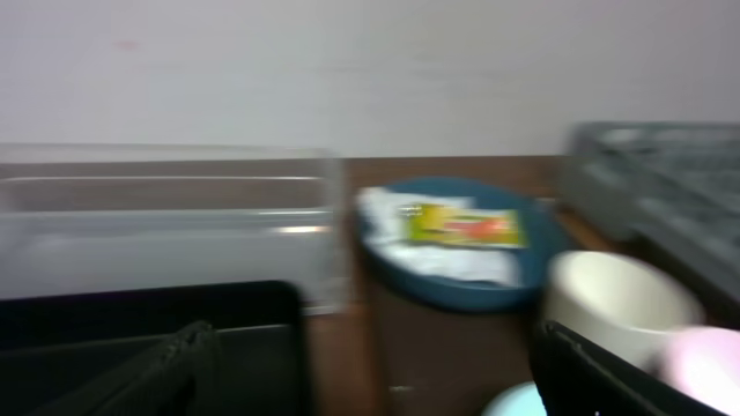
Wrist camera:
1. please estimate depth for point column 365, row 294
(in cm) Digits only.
34.9
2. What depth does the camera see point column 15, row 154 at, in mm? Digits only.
373
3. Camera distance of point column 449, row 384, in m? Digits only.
0.272
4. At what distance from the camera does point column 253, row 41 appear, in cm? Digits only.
51.4
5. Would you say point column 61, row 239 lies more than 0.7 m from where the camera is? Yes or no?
no
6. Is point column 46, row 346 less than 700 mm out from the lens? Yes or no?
yes
